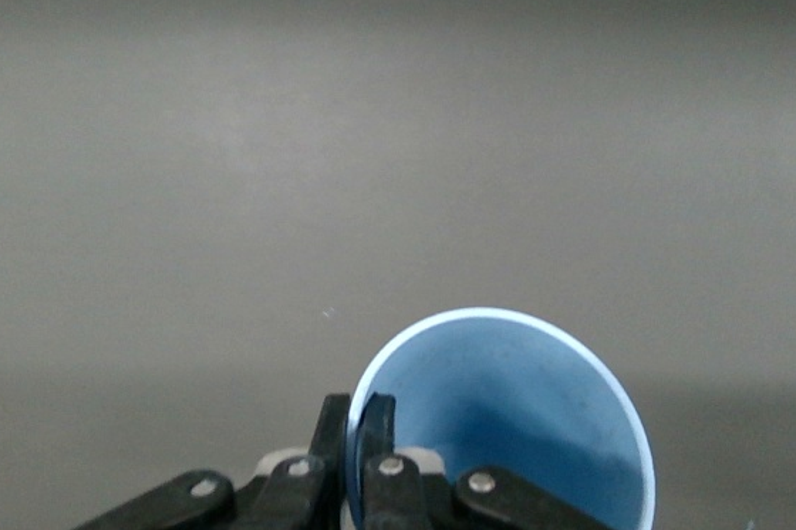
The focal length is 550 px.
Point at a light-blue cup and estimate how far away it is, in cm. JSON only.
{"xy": [493, 387], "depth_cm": 18.5}
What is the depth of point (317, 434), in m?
0.141
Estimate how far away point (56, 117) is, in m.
0.563
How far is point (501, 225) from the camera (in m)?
0.500
